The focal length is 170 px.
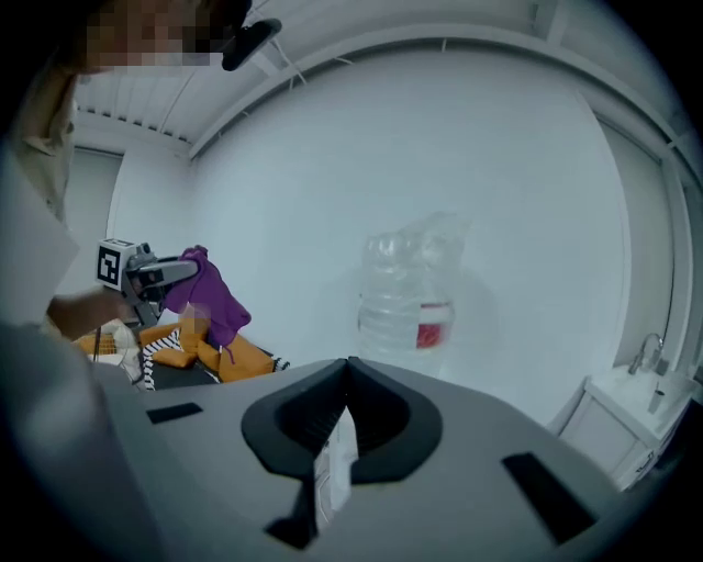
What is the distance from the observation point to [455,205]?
0.585 metres

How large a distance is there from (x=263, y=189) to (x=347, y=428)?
1.344 m

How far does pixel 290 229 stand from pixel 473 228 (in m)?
0.899

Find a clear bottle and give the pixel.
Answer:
(404,296)

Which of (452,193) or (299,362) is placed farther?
(299,362)

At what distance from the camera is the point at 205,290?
22.2 cm

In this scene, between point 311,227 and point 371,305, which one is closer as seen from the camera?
point 371,305

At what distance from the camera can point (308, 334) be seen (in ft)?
2.780

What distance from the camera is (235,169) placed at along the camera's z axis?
3.791 feet

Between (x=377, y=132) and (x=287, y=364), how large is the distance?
54.74 inches

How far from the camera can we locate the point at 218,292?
23.5 cm

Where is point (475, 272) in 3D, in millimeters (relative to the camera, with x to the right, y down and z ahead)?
(478, -17, 570)

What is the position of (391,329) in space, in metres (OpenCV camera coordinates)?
(0.088, 0.125, 0.375)

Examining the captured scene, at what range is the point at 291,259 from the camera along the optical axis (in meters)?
0.878

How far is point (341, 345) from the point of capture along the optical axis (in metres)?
0.778

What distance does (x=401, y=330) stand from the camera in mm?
363

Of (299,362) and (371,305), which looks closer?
(371,305)

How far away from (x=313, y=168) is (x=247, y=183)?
0.656 m
